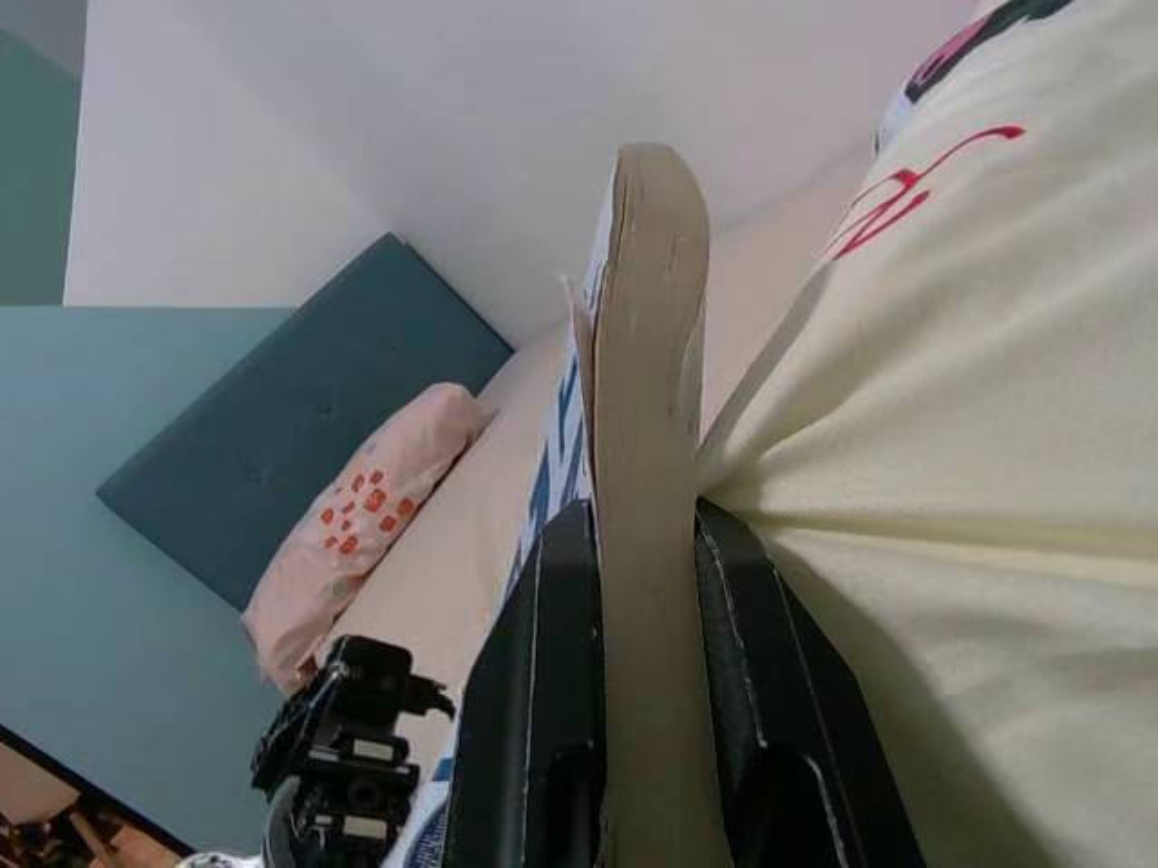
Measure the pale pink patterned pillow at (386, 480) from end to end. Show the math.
Real size ≈ 54.1 cm
Edge pixels: (259, 660), (456, 383)
Size in the image = √((456 - 259)² + (660 - 383)²) = 340 px
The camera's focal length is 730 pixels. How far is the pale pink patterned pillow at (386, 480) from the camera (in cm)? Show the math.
Distance = focal length · real size / size in the image = 730 · 54.1 / 340 = 116.2 cm
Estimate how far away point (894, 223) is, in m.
0.150
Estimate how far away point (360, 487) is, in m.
1.185
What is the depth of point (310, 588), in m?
1.142
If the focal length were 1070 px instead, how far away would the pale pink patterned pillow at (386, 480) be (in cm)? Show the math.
Distance = focal length · real size / size in the image = 1070 · 54.1 / 340 = 170.3 cm
